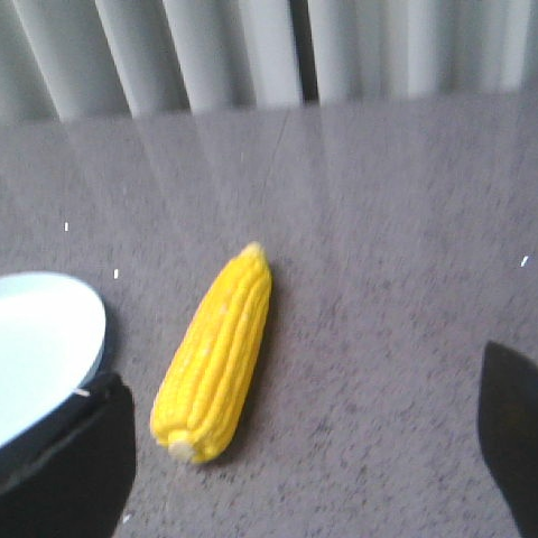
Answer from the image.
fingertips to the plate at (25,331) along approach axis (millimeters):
287
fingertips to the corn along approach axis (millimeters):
171
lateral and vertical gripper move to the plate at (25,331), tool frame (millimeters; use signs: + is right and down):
(-219, 137)
